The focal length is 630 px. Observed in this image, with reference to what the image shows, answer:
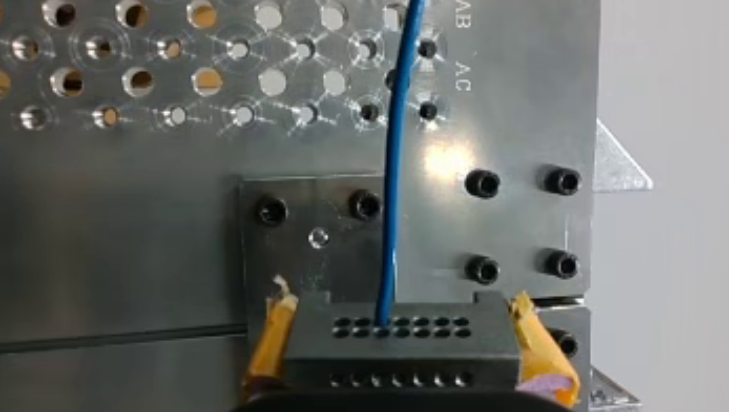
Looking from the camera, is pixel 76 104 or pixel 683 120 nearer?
pixel 76 104

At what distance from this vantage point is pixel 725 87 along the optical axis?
10.28 inches

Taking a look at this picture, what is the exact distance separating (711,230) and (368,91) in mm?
172

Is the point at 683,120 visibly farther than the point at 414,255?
Yes

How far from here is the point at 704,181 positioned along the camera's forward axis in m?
0.268

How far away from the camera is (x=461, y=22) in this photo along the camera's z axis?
210 millimetres

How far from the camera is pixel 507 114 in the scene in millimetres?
217

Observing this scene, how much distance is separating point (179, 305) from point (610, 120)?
17.9 centimetres

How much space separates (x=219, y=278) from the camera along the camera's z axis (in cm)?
20.7

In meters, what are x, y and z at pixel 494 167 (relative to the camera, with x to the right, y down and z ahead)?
(0.045, -0.013, 0.218)

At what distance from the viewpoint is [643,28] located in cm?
25.0

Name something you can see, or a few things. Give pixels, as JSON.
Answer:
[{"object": "black connector", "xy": [406, 358]}]

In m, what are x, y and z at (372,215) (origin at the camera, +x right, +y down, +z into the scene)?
(0.003, 0.003, 0.205)

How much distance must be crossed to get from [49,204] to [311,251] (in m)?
0.080

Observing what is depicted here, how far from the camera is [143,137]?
199 mm

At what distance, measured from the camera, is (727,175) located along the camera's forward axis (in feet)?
0.883

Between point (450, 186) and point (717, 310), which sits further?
point (717, 310)

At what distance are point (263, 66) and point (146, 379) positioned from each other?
0.353ft
